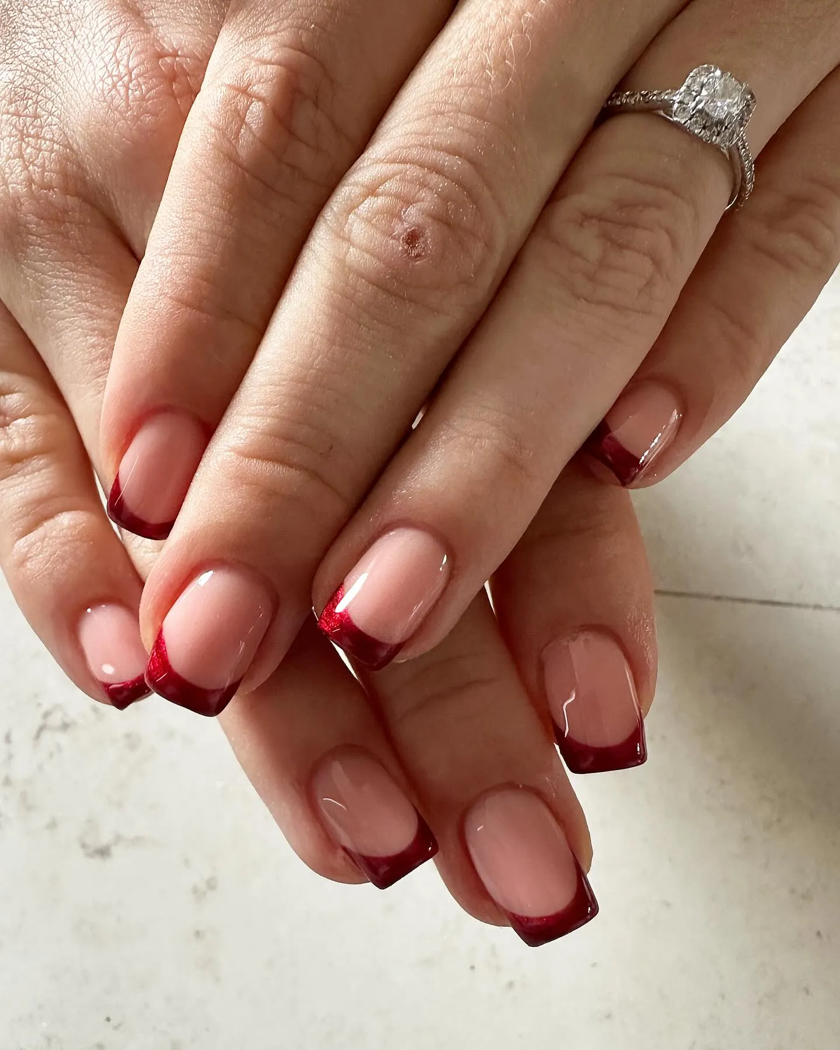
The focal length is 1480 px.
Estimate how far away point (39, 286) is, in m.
0.175
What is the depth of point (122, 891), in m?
0.181
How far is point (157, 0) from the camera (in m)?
0.180
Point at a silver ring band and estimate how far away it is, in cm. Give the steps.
Position in the image: (703, 118)
Edge pixels: (613, 91), (752, 154)
Span in pixels = √((752 − 613)² + (154 − 91)²) = 153 px
Physical span ≈ 1.6 cm
Depth = focal length × physical span ÷ span in pixels = 1480 × 1.6 ÷ 153 = 15.5 cm
